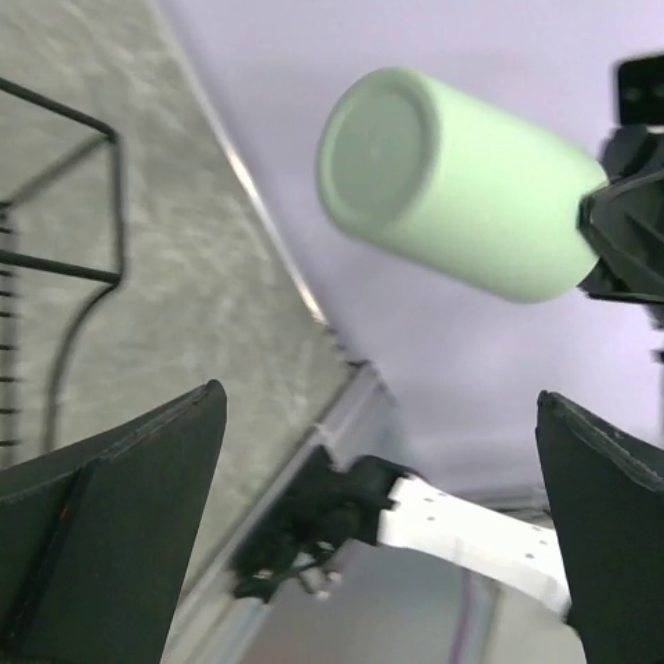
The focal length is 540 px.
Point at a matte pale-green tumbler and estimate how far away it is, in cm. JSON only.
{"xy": [432, 176], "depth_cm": 19.3}
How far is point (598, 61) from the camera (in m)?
0.583
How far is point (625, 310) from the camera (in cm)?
71.5
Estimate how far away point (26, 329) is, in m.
0.443
